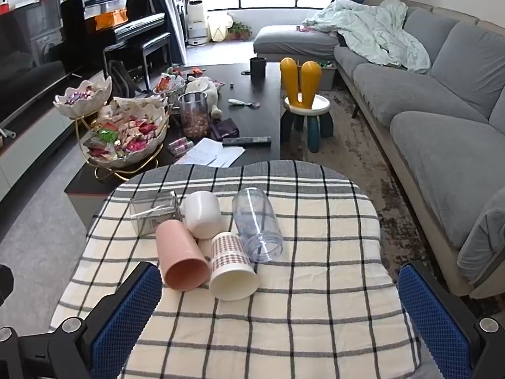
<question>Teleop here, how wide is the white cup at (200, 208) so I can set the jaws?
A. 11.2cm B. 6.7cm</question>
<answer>B</answer>
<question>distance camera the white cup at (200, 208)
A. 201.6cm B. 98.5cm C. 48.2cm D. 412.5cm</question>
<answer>C</answer>
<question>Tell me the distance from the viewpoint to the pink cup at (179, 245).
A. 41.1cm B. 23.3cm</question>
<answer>A</answer>
